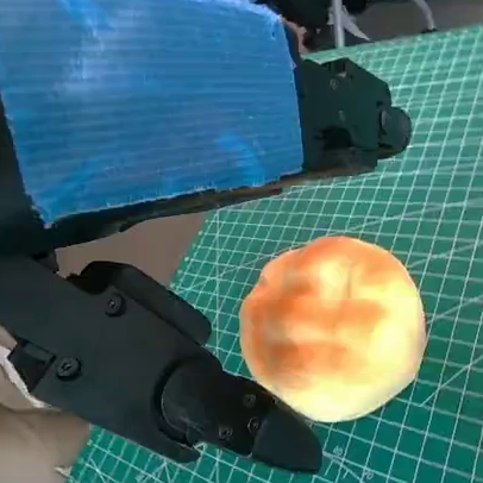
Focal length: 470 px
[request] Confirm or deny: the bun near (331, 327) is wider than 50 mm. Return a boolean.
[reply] true
